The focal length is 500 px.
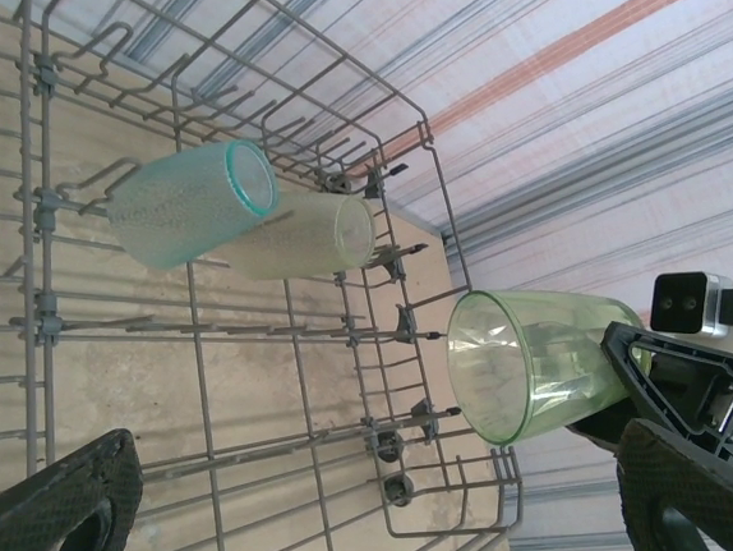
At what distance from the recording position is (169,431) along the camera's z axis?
38.4 cm

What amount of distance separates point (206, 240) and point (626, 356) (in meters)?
0.270

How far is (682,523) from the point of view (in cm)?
8.0

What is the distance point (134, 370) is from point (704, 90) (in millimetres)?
797

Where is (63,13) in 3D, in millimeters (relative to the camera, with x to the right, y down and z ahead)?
(-275, -238, 450)

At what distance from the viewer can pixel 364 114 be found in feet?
2.003

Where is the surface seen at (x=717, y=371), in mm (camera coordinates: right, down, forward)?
(184, 50, 256)

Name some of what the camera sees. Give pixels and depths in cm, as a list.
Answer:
- translucent green cup (529,363): 23.2 cm
- pale cup (305,235): 39.1 cm
- teal cup (184,203): 32.5 cm

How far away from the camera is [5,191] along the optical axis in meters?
0.348

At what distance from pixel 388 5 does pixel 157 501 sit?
19.46 inches

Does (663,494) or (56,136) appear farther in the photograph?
(56,136)

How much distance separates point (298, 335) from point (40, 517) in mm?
454

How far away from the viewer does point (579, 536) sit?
29.42 inches

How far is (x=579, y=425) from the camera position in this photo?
0.327 meters

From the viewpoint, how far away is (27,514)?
0.067m

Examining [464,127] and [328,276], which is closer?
[328,276]

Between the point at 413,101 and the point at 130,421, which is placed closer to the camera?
the point at 130,421

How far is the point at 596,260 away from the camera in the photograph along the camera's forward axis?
0.818 metres
